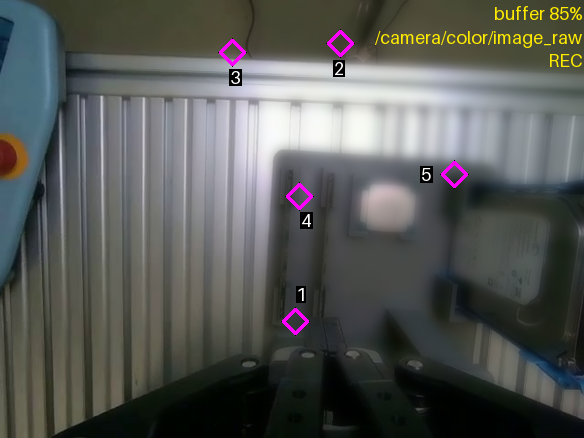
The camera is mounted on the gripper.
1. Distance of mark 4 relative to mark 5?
146 millimetres
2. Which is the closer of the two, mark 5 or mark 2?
Mark 5
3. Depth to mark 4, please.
335 millimetres
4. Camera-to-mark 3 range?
1150 millimetres
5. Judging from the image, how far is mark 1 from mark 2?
1041 millimetres
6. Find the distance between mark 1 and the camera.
344 millimetres
